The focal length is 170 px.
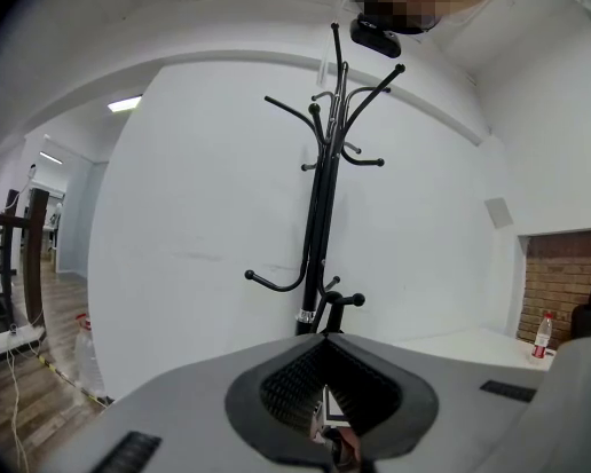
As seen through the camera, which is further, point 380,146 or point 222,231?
point 380,146

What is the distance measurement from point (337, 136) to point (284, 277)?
1.736 ft

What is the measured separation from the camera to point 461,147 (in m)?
0.857

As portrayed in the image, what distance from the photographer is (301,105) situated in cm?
80.0

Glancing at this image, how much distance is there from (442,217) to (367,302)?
0.672m

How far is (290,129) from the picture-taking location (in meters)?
0.774

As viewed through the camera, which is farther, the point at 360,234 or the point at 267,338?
the point at 360,234

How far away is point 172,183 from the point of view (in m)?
0.711

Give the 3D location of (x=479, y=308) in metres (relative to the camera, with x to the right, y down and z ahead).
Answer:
(1.217, 0.488, 0.709)

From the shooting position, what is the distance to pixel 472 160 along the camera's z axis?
0.852 meters

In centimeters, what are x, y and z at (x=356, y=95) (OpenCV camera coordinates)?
(33.3, -85.6, 83.2)

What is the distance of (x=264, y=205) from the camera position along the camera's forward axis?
71.7cm

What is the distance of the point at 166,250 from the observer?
0.673m

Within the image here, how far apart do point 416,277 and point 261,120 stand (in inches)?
43.22

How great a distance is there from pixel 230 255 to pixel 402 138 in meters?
1.099

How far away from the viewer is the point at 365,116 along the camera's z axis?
815 mm

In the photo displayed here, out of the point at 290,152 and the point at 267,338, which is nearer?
the point at 267,338
